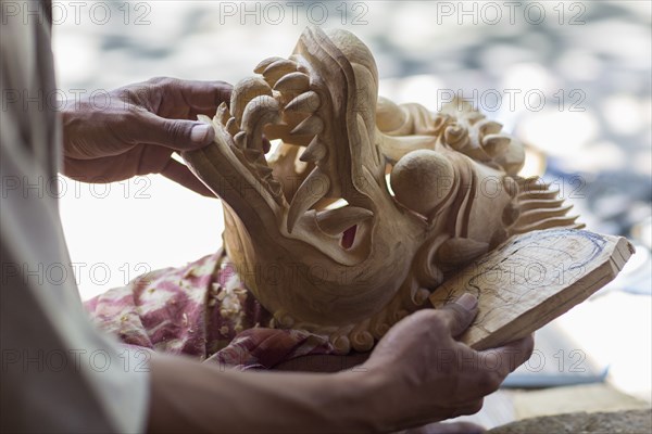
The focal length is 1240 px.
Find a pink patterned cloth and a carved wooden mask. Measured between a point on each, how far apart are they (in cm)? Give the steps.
Pink patterned cloth: pixel (201, 318), depth ≈ 104.3 cm
Carved wooden mask: pixel (360, 191), depth ≈ 99.8 cm
Difference across the image ≈ 16.9 cm
Depth difference = 104.3 - 99.8 = 4.5 cm
Total distance = √(difference across the image² + depth difference²) = √(16.9² + 4.5²) = 17.5 cm
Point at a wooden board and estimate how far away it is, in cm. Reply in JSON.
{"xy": [533, 281], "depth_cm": 99.6}
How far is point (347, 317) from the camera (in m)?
1.027
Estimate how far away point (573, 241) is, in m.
1.022
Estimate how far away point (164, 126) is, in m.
0.990
